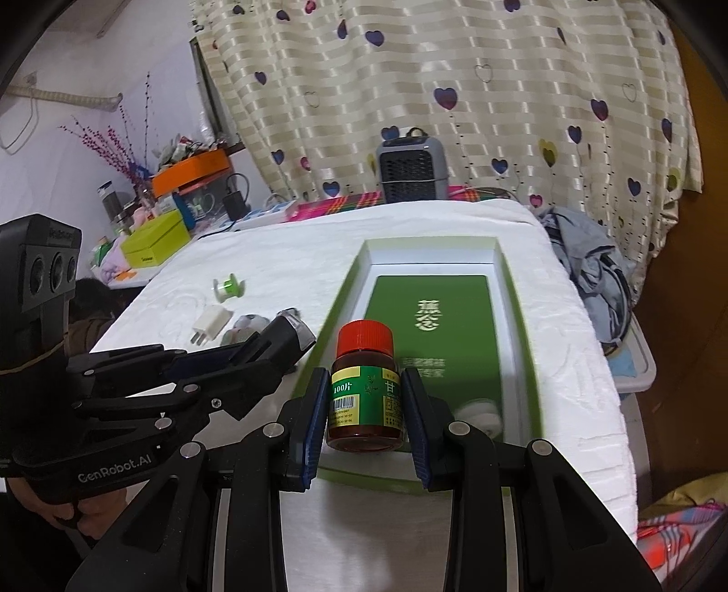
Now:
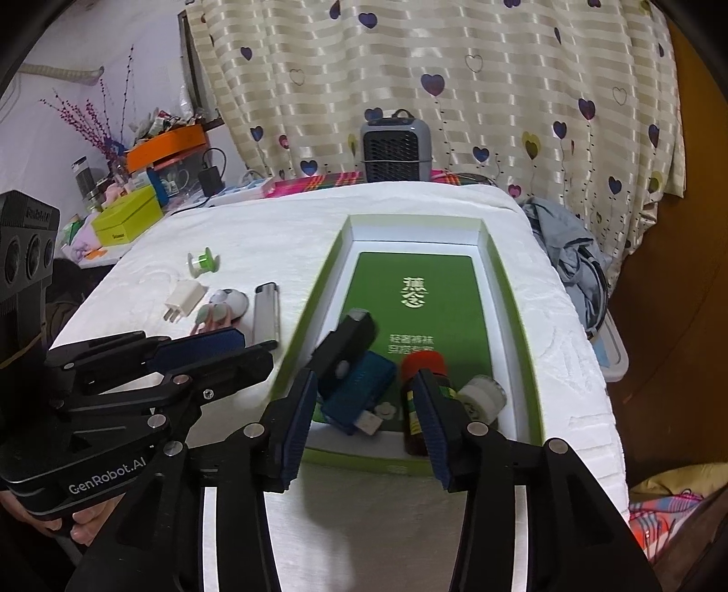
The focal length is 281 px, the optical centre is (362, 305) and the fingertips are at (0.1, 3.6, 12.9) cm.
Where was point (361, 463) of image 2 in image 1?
[366, 481]
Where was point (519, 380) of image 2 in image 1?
[526, 401]
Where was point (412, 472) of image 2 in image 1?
[416, 491]
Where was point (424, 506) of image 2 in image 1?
[425, 524]
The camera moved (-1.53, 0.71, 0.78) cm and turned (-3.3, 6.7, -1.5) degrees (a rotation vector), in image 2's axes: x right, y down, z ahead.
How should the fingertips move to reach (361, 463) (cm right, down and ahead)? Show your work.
Match in image 1: (366, 481)
Lens distortion: noticeable, but triangulation still works here
Corrected for the turn = (366, 481) rotated by (3.3, -6.7, 1.5) degrees = (329, 460)
Parallax in x = 329 − 361 = -32 px
Pixels from centre = 329 − 362 = -33 px
Depth = (focal length × move right − pixels from centre × move ahead) / parallax = (281 × (-1.53) − (-33) × 0.78) / (-32) = (-429.93 − (-25.74)) / (-32) = -404.19 / (-32) = 12.6 cm
Right of the camera ≈ 0.0 cm
Down from the camera ≈ 8.0 cm
Offset = (right, down, depth) − fingertips = (0.0, 8.0, 12.6) − (0.1, 3.6, 12.9) = (-0.1, 4.4, -0.3) cm
Is that point where the fingertips would close? no
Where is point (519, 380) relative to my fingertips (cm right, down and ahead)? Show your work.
Match in image 1: (526, 401)
Lens distortion: too large to triangulate
Depth by eye ≈ 14.9 cm
Right of the camera ≈ 9.7 cm
Down from the camera ≈ 4.6 cm
Offset = (right, down, depth) − fingertips = (9.7, 4.6, 14.9) − (0.1, 3.6, 12.9) = (9.6, 1.0, 2.0) cm
Is that point where the fingertips would close? no
